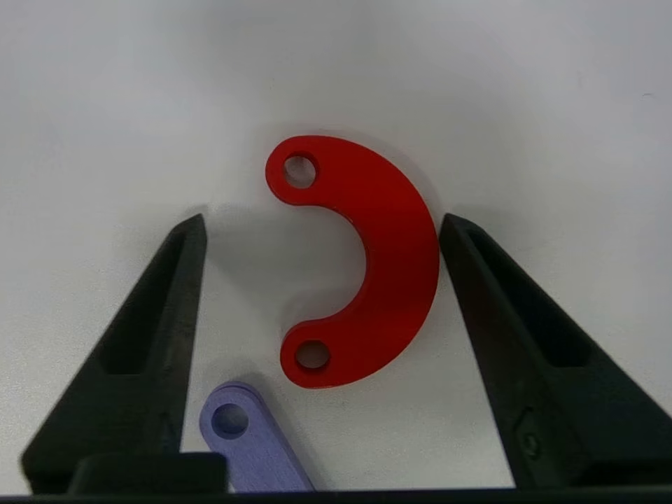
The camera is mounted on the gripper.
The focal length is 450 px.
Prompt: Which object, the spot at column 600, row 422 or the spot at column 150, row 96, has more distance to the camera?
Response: the spot at column 150, row 96

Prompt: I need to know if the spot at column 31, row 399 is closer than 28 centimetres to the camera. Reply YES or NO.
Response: YES

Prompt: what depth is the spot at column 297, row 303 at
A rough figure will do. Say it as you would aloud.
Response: thirteen centimetres

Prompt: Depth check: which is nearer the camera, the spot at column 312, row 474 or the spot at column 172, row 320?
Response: the spot at column 172, row 320

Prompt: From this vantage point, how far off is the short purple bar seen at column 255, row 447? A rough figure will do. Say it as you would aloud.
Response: twelve centimetres

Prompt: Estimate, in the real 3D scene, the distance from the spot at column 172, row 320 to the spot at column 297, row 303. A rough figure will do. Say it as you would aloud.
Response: five centimetres

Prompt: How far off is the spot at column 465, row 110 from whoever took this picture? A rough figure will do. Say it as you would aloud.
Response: thirteen centimetres

